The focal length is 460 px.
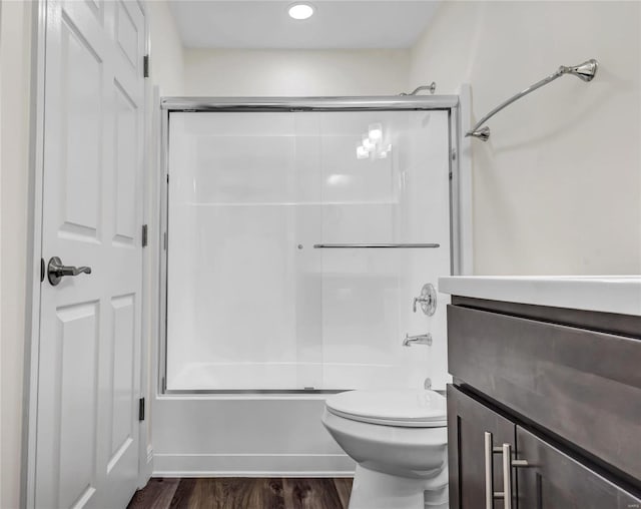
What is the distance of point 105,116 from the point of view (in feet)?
4.73

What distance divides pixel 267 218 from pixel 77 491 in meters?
1.37

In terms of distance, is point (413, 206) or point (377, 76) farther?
point (377, 76)

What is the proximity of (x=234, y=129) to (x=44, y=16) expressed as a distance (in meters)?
1.22

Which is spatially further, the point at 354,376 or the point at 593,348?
the point at 354,376

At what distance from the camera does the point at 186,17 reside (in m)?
2.65

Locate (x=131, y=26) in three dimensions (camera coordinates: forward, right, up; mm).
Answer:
(1724, -715, 863)

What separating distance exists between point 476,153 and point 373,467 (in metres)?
1.36

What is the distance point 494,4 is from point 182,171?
151 cm

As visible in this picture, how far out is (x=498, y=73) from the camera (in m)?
1.78

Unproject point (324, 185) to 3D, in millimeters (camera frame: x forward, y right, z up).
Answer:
(2240, 17, 338)

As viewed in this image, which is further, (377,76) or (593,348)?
(377,76)

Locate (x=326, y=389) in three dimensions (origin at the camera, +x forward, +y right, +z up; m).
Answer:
(2.11, 0.03, -0.62)

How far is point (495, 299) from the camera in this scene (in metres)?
0.73

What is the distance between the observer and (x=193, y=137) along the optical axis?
86.0 inches

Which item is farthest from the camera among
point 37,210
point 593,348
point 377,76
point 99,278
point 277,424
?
point 377,76

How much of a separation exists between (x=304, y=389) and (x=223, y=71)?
2.17 metres

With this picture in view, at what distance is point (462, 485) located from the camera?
2.74 feet

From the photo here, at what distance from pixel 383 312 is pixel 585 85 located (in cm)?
129

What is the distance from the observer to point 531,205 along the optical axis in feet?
5.03

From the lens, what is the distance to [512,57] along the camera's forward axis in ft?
5.46

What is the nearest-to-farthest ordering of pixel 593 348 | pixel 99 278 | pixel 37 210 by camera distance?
pixel 593 348 < pixel 37 210 < pixel 99 278

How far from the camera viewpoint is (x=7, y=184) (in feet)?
3.01
